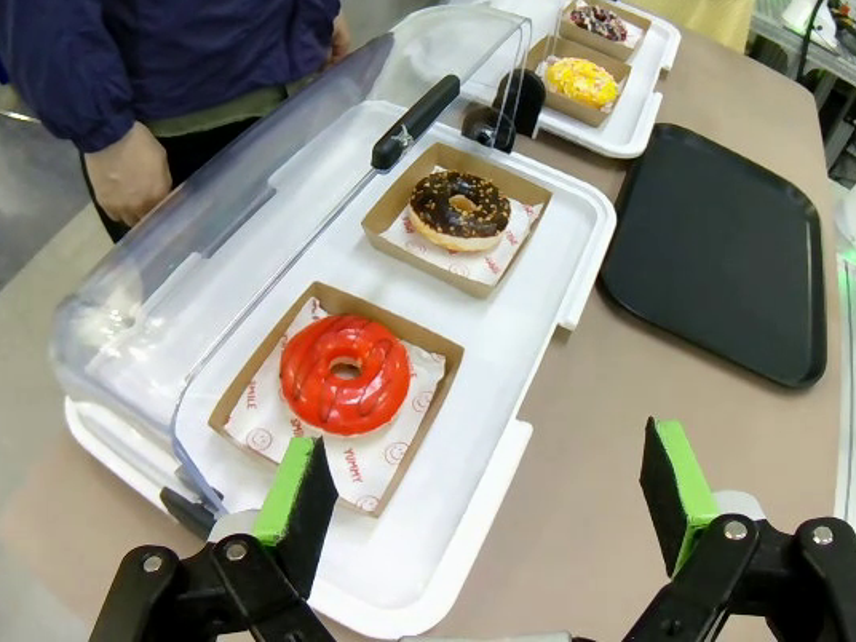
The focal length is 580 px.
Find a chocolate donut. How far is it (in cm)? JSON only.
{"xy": [459, 210], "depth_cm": 52.5}
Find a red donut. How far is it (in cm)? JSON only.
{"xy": [326, 401], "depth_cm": 37.8}
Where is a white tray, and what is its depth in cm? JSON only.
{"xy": [395, 569], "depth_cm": 33.8}
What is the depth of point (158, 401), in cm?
37.6
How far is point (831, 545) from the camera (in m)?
0.09
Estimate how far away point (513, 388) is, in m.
0.44
